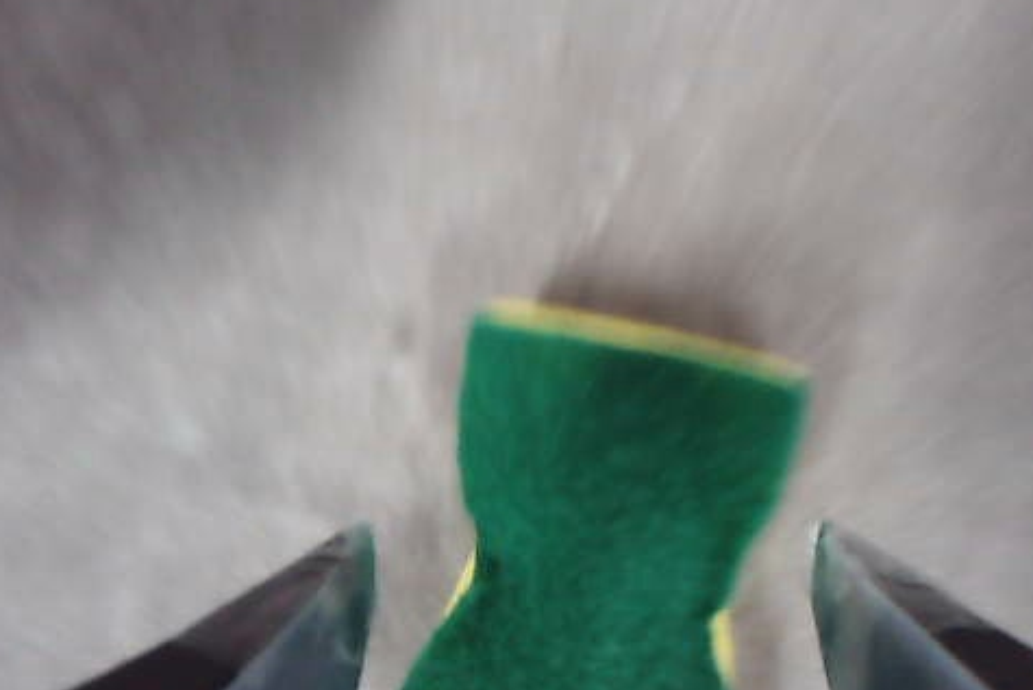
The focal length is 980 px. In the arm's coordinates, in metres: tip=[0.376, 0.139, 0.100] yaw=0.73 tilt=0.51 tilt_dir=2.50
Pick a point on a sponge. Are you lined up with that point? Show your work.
Sponge: at (625, 449)
Where the gripper would land: (622, 533)
Offset right in the picture ≈ 0.001 m
Offset up in the picture ≈ 0.016 m
Picture right, in the arm's axes = (cos(yaw), sin(yaw)) = (cos(0.73), sin(0.73)) = (0.745, 0.667)
Picture up, in the arm's axes = (-sin(yaw), cos(yaw)) = (-0.667, 0.745)
Move = offset right · picture right + offset up · picture up = 0.001 · (0.745, 0.667) + 0.016 · (-0.667, 0.745) = (-0.010, 0.013) m
Goal = tip + move = (0.376, 0.139) + (-0.010, 0.013) = (0.366, 0.152) m
Distance to move = √((-0.010)² + 0.013²) = 0.016 m
Lined up (within 0.02 m)? 0.016 < 0.02, so yes
